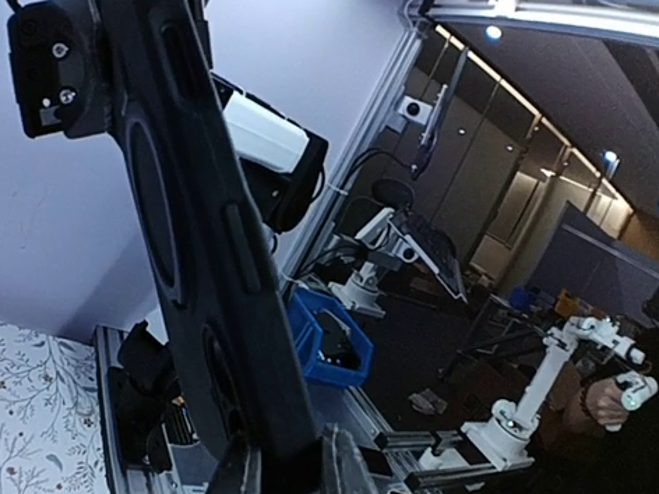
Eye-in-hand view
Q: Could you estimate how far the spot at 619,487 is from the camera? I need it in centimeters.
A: 77.8 centimeters
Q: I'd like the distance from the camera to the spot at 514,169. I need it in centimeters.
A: 478.7 centimeters
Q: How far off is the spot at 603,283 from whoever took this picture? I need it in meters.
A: 3.162 meters
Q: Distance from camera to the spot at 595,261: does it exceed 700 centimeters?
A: No
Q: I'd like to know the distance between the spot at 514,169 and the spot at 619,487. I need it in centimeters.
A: 443.5 centimeters
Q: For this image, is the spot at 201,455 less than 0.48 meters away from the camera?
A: No
